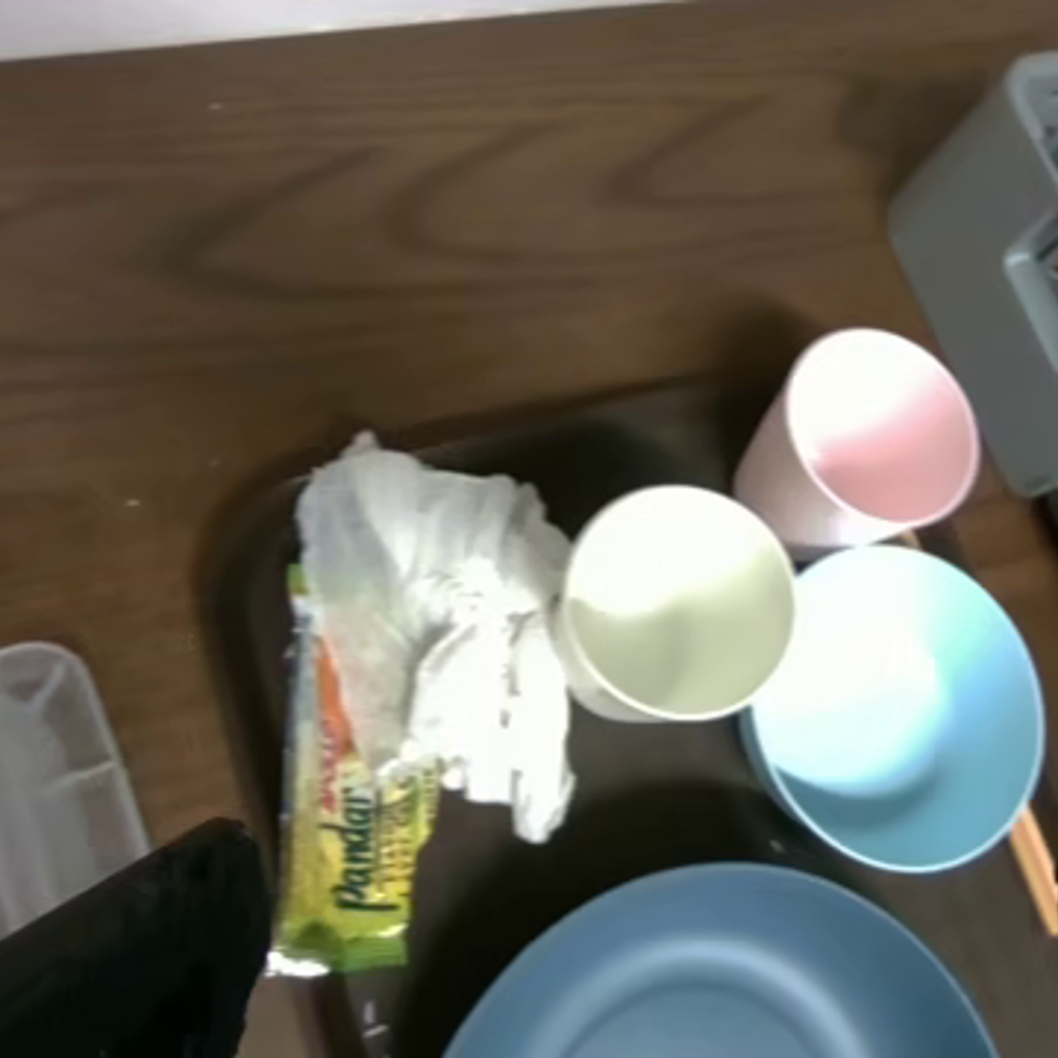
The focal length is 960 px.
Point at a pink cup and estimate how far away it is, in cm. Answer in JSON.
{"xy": [859, 468], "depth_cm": 38.6}
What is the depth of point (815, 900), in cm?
32.5
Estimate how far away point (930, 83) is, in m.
0.54
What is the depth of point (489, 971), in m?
0.33
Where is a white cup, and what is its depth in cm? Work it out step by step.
Pixel: (674, 612)
Edges: (559, 603), (792, 603)
Size in the image = 792 - 559 = 233 px
Physical size ~ 7.6 cm
Depth = focal length * physical size / size in the image = 960 * 7.6 / 233 = 31.3 cm
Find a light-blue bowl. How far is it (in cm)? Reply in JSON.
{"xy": [897, 715], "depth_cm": 39.6}
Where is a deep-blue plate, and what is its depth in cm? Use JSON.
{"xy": [727, 959], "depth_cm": 34.0}
